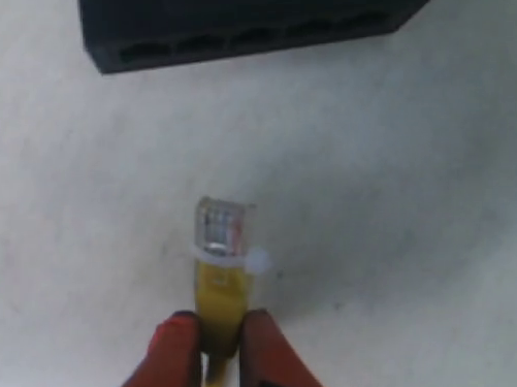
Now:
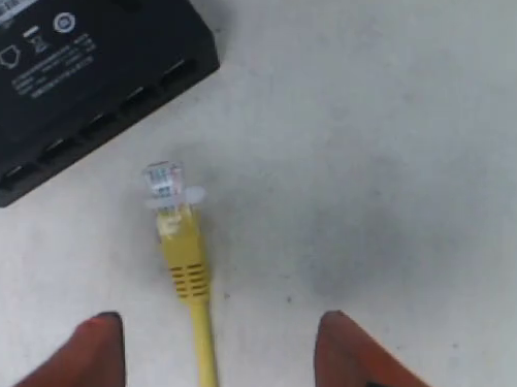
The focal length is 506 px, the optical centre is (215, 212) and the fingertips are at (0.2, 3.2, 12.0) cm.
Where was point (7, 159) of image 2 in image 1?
[154, 34]
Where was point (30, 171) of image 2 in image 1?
[159, 52]
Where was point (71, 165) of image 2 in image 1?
[195, 63]
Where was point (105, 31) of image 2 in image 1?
out of view
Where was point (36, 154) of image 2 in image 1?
[181, 39]
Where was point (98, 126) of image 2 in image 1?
[251, 37]
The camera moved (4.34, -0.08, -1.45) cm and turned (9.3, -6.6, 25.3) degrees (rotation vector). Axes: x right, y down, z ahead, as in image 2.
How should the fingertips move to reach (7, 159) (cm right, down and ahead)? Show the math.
Same point in image 1: (154, 34)
Lens distortion: small
Without the rotation = (154, 34) rotated by (-9.3, 6.6, -25.3) degrees = (163, 149)
Parallax in x = 163 - 7 = 156 px
Pixels from centre = 163 - 215 = -52 px
Depth = (focal length × move right - pixels from centre × move ahead) / parallax = (506 × 4.34 - (-52) × (-1.45)) / 156 = (2196.04 - 75.4) / 156 = 2120.64 / 156 = 13.6 cm
Right of the camera = (x - centre x) × depth / focal length = (7 - 215) × 13.6 / 506 = -5.6 cm
Down from the camera = (y - centre y) × depth / focal length = (159 - 212) × 13.6 / 506 = -1.4 cm
Offset = (right, down, depth) - fingertips = (-5.6, -1.4, 13.6) - (0.2, 3.2, 12.0) = (-5.8, -4.6, 1.6) cm
Would closing now pinch that exact spot? no
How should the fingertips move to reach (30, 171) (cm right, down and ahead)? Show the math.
Same point in image 1: (159, 52)
Lens distortion: small
Without the rotation = (159, 52) rotated by (-9.3, 6.6, -25.3) degrees = (174, 162)
Parallax in x = 174 - 30 = 144 px
Pixels from centre = 174 - 215 = -41 px
Depth = (focal length × move right - pixels from centre × move ahead) / parallax = (506 × 4.34 - (-41) × (-1.45)) / 144 = (2196.04 - 59.45) / 144 = 2136.59 / 144 = 14.8 cm
Right of the camera = (x - centre x) × depth / focal length = (30 - 215) × 14.8 / 506 = -5.4 cm
Down from the camera = (y - centre y) × depth / focal length = (171 - 212) × 14.8 / 506 = -1.2 cm
Offset = (right, down, depth) - fingertips = (-5.4, -1.2, 14.8) - (0.2, 3.2, 12.0) = (-5.6, -4.4, 2.8) cm
Would closing now pinch that exact spot? no
